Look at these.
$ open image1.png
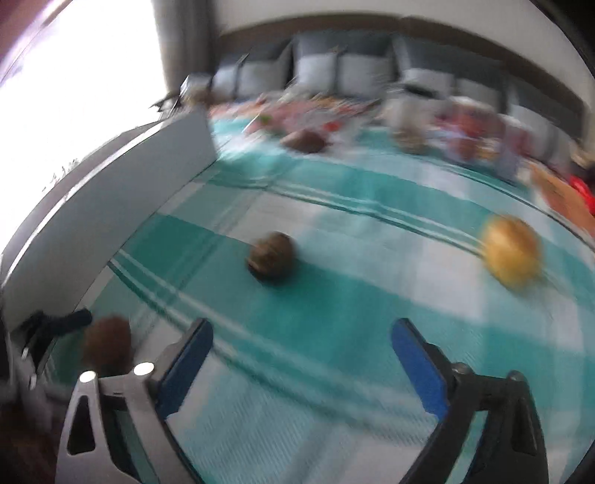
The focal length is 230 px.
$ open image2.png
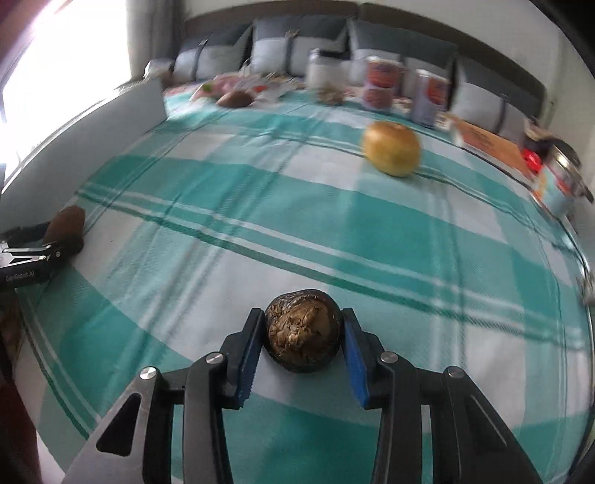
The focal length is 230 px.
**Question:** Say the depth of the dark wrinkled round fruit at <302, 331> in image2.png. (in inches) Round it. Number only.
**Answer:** 4

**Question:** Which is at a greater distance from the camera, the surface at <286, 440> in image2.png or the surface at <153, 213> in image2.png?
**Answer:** surface at <153, 213> in image2.png

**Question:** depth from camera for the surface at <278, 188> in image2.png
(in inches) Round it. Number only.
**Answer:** 8

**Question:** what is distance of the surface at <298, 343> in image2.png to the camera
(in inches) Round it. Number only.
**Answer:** 4

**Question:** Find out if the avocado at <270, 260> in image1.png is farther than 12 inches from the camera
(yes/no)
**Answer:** no

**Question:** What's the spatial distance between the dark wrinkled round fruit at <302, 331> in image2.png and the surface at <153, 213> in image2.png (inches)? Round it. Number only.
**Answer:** 7

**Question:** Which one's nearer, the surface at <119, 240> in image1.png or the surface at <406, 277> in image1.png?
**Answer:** surface at <406, 277> in image1.png

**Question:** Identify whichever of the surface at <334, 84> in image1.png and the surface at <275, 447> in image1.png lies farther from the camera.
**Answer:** surface at <334, 84> in image1.png

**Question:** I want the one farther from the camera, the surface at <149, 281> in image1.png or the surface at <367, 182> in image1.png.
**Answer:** surface at <367, 182> in image1.png

